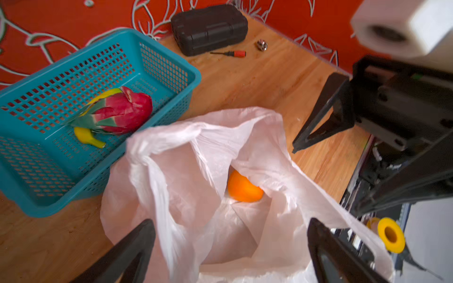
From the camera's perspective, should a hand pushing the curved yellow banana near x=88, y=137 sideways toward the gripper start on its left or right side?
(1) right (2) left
2
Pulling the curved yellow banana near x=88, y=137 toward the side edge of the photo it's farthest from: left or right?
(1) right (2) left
1
